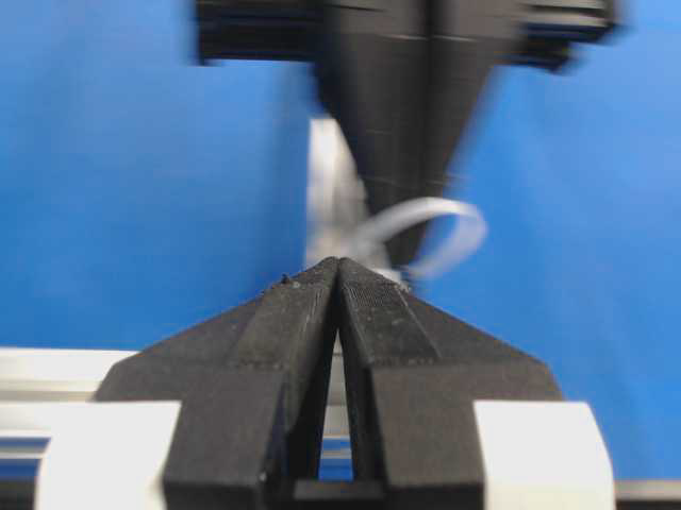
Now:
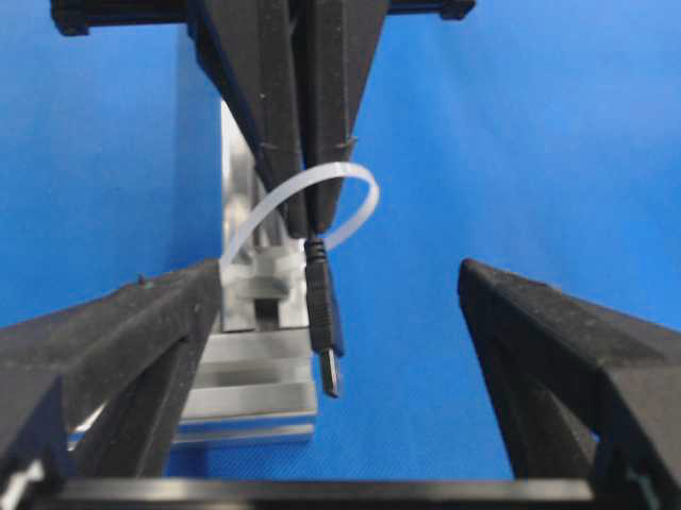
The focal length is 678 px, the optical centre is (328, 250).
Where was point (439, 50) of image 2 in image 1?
[529, 106]
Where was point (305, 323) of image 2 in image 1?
hidden
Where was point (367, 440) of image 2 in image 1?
hidden
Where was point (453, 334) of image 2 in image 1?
hidden
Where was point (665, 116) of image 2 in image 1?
out of view
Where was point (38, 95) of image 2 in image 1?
[150, 116]
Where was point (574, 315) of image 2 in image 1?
on the gripper
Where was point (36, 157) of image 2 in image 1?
[144, 174]
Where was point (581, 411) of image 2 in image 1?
on the gripper
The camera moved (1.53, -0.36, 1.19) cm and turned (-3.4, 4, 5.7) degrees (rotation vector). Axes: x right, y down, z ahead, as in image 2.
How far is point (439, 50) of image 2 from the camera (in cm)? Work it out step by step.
In image 1: (529, 106)
Lens distortion: small
Without the rotation = (529, 106) rotated by (3.4, -4, -5.7) degrees = (464, 49)
Disparity in x = 464 - 439 = 25 px
Pixels from centre = 464 - 328 = 136 px
Depth = (focal length * move right - pixels from centre * move ahead) / disparity = (678 * 1.53 - 136 * 1.19) / 25 = (1037.34 - 161.84) / 25 = 875.5 / 25 = 35.0 cm
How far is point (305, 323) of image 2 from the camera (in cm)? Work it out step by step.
In image 1: hidden, so can't triangulate
Estimated depth: about 22.4 cm
